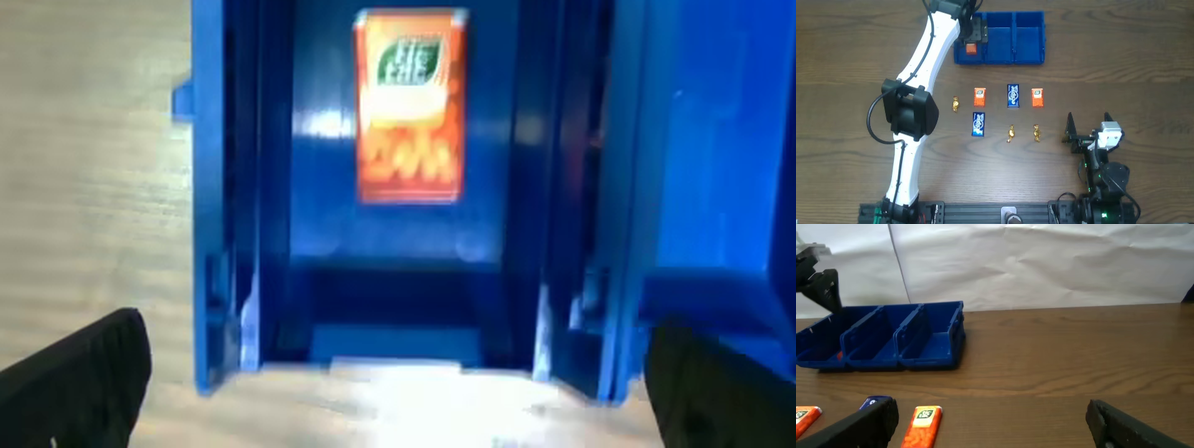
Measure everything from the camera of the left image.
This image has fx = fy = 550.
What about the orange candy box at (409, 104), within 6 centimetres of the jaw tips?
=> No
